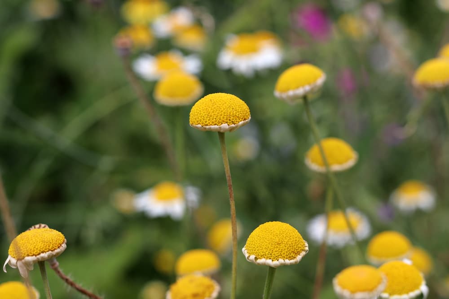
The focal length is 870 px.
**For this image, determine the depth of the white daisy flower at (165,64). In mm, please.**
371

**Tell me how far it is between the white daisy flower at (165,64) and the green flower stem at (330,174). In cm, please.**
15.5

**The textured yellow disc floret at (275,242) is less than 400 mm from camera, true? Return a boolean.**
true

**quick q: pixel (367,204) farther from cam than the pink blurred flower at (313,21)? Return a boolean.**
false

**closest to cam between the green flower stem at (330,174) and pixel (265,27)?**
green flower stem at (330,174)

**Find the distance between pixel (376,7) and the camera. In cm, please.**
44.9

